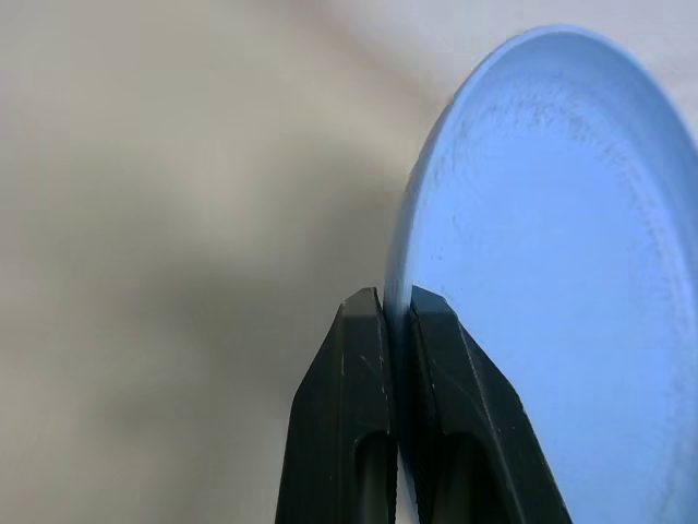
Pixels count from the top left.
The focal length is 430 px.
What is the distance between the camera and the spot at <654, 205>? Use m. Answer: 0.187
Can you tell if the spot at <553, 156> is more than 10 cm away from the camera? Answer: yes
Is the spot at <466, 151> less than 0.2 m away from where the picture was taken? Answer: yes
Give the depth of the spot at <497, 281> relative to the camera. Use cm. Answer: 13.0
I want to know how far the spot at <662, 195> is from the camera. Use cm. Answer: 18.7
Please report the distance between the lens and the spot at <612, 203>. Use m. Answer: 0.173
